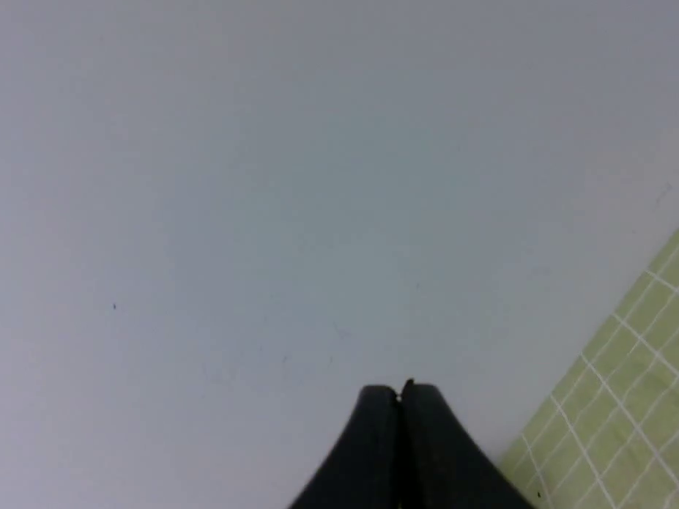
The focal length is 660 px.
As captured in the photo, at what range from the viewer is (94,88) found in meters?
0.592

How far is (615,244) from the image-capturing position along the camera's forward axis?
23.19 inches

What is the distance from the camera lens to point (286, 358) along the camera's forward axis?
2.105 ft

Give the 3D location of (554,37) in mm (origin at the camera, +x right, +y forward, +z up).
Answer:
(181, 554, 182)

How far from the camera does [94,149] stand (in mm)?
606

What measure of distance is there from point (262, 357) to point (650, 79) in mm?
428

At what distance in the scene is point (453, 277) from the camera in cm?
60.9

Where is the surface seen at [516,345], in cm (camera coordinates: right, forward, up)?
(16.7, 61.9, -8.6)

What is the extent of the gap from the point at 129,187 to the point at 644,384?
1.522 feet

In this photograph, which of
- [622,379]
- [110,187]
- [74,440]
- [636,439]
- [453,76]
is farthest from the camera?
[74,440]

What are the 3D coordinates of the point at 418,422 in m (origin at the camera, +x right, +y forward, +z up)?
(0.012, 0.098, -0.025)

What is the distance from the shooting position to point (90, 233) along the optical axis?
2.052 feet

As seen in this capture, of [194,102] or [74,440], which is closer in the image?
[194,102]

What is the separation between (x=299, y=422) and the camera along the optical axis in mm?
657

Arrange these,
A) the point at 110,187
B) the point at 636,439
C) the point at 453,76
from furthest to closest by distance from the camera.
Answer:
1. the point at 110,187
2. the point at 453,76
3. the point at 636,439

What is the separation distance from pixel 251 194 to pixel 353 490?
1.764 feet

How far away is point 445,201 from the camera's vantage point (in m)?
0.593

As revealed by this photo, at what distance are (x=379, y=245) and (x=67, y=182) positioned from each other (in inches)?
11.24

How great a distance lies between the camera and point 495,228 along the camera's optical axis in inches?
23.43

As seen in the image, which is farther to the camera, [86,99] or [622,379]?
[86,99]

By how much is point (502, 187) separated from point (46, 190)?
0.410m

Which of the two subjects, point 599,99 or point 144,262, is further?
point 144,262

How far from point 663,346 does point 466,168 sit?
21.8 centimetres
